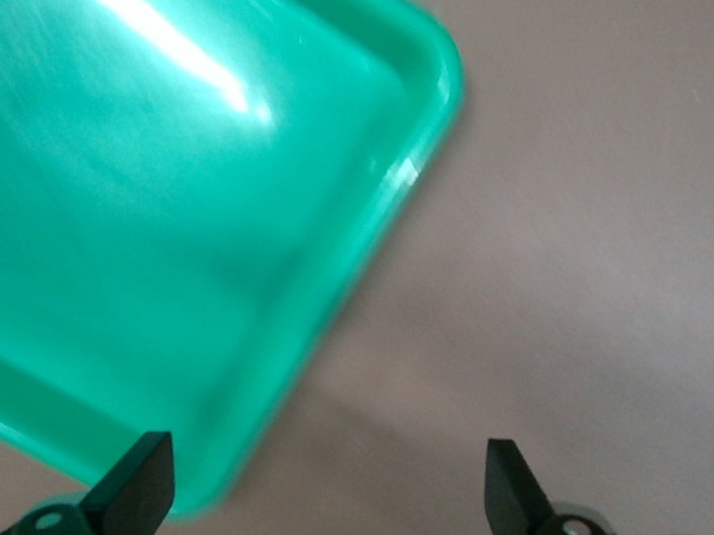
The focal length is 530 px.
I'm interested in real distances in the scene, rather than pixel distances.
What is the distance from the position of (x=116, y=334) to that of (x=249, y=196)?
9.3 cm

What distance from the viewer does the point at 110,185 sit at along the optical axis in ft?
0.794

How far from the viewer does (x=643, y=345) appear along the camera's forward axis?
258mm

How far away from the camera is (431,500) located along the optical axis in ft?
0.892

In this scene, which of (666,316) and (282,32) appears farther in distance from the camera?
(666,316)

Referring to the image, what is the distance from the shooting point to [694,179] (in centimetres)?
24.3

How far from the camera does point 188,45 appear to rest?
23.1 centimetres

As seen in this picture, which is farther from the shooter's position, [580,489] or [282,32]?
[580,489]

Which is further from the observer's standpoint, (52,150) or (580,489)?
(580,489)

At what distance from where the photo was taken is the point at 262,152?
240mm

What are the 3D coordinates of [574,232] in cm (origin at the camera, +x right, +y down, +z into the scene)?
(10.2, -1.6, 24.7)

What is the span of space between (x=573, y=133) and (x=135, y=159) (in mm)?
198

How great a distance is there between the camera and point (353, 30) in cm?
22.4

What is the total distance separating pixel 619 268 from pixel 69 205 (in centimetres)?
25.8

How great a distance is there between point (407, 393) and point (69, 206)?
0.181 m

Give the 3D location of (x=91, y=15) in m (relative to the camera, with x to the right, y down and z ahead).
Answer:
(-0.114, -0.109, 0.229)

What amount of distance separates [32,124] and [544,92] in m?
0.229

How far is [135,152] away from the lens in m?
0.239

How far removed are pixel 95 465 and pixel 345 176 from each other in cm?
17.6

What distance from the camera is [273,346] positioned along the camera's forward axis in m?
0.244

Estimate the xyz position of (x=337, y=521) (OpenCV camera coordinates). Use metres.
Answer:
(-0.010, 0.131, 0.273)
